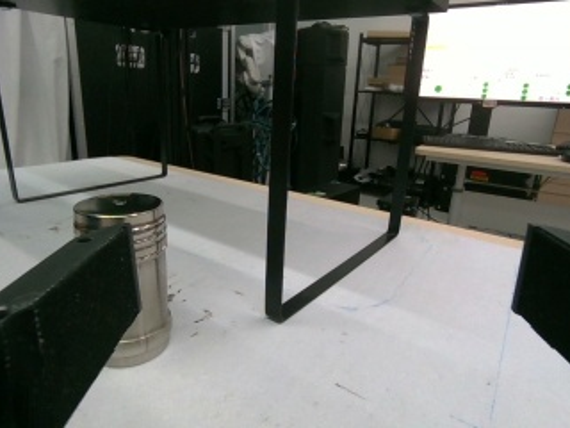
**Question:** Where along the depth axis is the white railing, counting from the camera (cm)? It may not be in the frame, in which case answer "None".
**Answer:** None

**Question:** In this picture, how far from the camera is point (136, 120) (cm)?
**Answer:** About 213.4 cm.

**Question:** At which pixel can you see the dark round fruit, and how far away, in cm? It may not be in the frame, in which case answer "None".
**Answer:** None

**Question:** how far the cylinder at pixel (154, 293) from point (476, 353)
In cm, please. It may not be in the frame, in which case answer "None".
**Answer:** About 17.7 cm.

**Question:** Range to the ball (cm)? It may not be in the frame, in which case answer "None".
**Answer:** None

